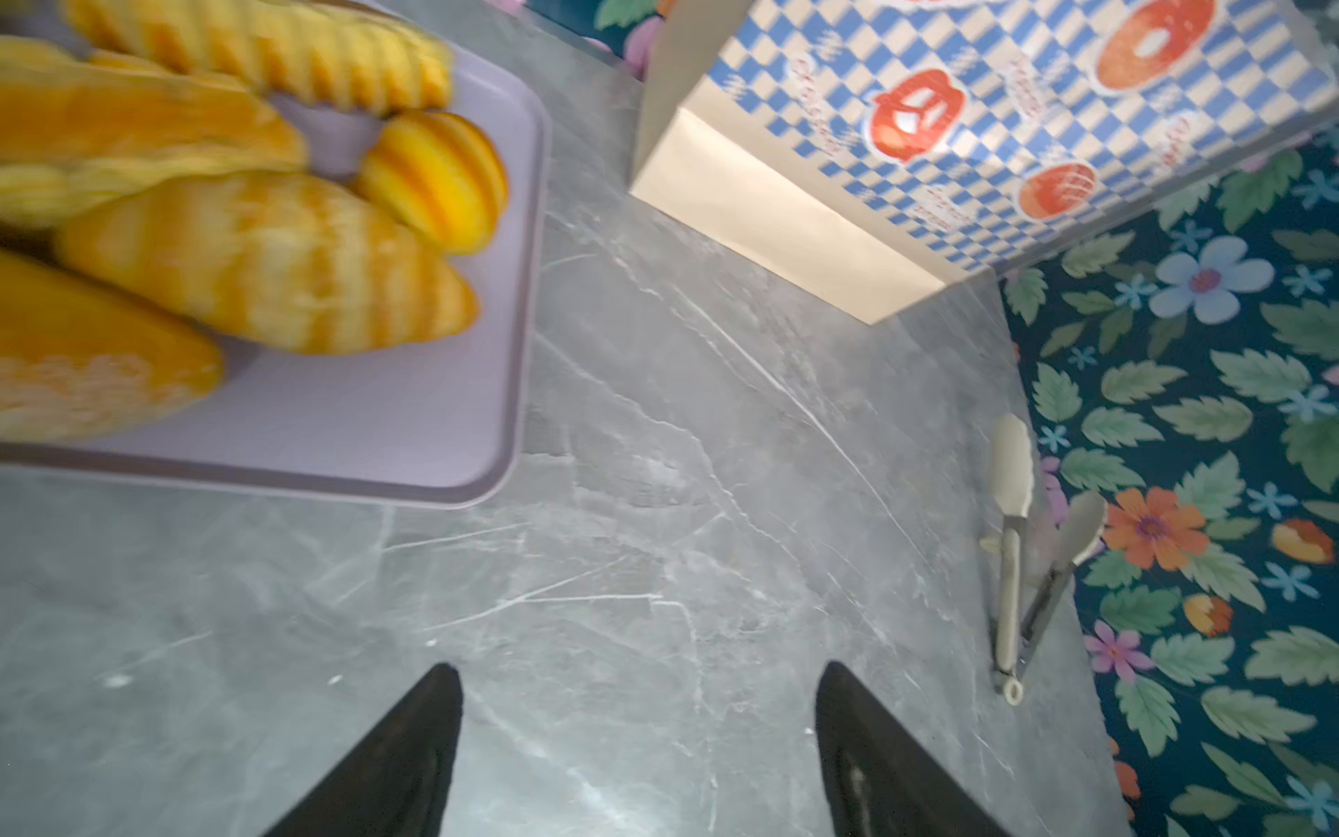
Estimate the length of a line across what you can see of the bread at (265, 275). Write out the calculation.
Physical size ~ 6.3 cm
Edge pixels: (248, 337), (295, 174)
Size in pixels = sqrt((295 - 248)**2 + (337 - 174)**2) = 170 px
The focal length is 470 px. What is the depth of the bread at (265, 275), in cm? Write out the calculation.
Depth = focal length * physical size / size in pixels = 470 * 6.3 / 170 = 17.4 cm
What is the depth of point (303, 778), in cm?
19.3
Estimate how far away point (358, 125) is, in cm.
26.9
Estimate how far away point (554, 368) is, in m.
0.293
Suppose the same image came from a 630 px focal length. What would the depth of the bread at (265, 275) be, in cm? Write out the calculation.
Depth = focal length * physical size / size in pixels = 630 * 6.3 / 170 = 23.3 cm
